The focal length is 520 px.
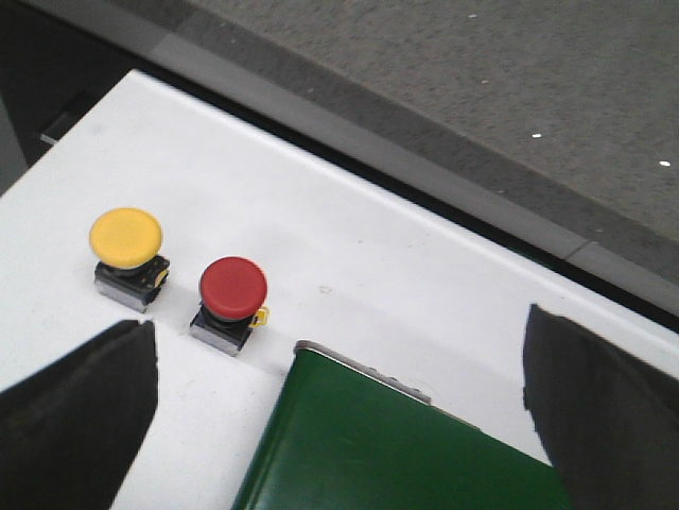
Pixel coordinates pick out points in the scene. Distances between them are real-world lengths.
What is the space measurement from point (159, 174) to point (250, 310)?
169mm

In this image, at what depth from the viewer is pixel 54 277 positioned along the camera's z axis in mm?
343

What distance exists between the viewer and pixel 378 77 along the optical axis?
0.388m

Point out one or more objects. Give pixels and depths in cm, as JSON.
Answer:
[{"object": "red button", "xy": [234, 288], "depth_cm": 29.4}, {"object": "green belt", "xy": [393, 447], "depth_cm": 27.8}, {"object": "yellow button", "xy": [125, 237], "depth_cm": 29.3}]

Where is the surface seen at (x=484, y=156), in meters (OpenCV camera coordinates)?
(0.107, -0.055, 0.387)

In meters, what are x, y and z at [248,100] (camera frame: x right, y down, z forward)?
(-0.079, -0.113, 0.449)

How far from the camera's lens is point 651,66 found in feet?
1.639

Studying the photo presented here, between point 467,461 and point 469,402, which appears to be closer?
point 467,461

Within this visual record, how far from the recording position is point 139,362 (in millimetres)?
96

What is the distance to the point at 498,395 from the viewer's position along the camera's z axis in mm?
383

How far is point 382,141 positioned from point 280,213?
0.101 meters

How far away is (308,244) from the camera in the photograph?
1.335 ft

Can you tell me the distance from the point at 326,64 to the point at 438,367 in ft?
0.774

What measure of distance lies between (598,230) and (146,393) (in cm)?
38.3

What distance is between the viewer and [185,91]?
1.499 ft

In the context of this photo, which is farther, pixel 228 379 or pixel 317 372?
pixel 228 379

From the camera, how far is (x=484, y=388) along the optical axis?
383 mm

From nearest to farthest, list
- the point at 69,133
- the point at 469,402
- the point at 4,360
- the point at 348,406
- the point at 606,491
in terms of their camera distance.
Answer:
the point at 606,491, the point at 348,406, the point at 4,360, the point at 469,402, the point at 69,133
